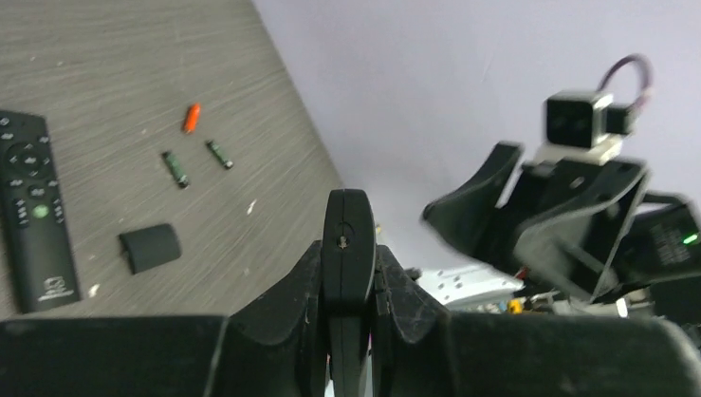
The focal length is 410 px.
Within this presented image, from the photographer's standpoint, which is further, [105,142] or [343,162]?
[343,162]

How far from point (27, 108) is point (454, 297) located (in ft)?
1.696

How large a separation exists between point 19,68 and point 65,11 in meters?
0.087

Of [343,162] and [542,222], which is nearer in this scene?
[542,222]

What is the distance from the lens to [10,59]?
331mm

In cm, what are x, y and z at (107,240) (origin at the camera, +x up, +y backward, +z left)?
(-3.7, -35.7, 21.2)

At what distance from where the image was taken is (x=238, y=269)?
48.7cm

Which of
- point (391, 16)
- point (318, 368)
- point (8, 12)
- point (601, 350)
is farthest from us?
point (391, 16)

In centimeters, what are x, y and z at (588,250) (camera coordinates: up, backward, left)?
(-3.3, -26.1, -15.4)

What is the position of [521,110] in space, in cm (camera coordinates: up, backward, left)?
(15.3, -70.9, -29.8)

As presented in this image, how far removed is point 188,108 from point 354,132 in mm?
362

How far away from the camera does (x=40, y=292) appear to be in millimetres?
288

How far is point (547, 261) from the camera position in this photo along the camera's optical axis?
0.239m

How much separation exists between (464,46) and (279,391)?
71.9 cm

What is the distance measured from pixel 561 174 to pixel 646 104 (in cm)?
50.1

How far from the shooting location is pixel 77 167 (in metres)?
0.352

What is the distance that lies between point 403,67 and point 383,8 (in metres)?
0.104

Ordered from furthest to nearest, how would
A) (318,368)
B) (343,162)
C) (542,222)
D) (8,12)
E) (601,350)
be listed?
(343,162), (8,12), (542,222), (318,368), (601,350)

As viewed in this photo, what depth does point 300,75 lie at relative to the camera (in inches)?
30.05

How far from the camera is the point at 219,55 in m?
0.579

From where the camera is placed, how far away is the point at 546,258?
0.784ft

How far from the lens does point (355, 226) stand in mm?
107
